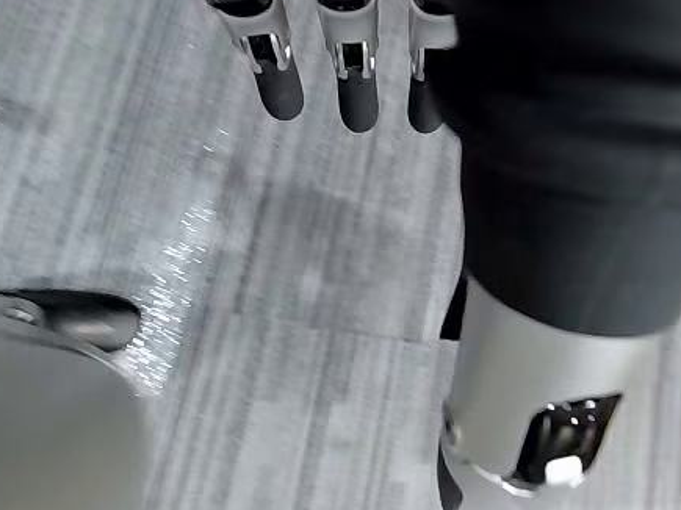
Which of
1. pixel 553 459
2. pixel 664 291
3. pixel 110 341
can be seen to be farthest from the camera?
pixel 110 341

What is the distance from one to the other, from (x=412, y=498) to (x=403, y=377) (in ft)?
0.57

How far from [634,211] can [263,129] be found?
60.4 centimetres

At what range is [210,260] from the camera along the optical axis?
604 mm

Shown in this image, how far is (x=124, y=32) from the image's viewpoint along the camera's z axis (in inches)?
22.39

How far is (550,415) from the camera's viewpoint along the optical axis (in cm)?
9.1

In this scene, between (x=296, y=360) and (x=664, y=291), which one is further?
(x=296, y=360)

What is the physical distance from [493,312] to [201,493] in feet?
2.01

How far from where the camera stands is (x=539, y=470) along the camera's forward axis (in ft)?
0.34

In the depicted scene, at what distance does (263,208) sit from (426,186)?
0.24 meters

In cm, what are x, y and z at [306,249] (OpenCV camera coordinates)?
(-4.3, -0.9, 64.0)

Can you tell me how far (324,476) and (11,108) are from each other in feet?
1.84

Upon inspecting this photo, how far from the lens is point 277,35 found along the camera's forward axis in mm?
141

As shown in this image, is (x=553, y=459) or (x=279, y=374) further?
(x=279, y=374)

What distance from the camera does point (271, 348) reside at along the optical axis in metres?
0.63

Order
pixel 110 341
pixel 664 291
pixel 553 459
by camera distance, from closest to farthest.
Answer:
pixel 664 291, pixel 553 459, pixel 110 341

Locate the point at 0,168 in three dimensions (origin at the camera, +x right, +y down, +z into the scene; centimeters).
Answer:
(-34.7, -9.2, 54.9)

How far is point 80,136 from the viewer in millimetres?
567

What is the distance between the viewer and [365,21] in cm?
14.8

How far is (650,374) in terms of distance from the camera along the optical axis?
0.85 metres

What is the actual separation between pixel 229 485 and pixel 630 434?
28.10 inches

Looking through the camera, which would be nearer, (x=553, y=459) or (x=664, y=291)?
(x=664, y=291)

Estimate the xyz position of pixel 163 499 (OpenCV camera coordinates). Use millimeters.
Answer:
(-196, 277, 583)
